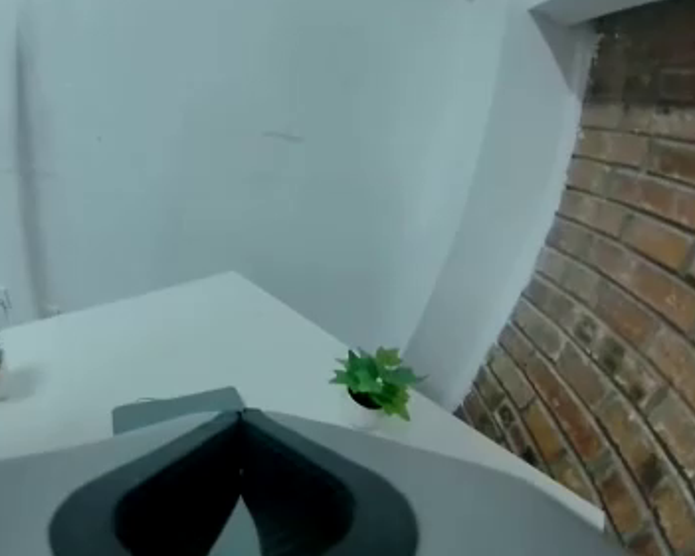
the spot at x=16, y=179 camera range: 51.0cm
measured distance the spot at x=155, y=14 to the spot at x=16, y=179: 66.0cm
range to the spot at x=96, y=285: 70.1cm
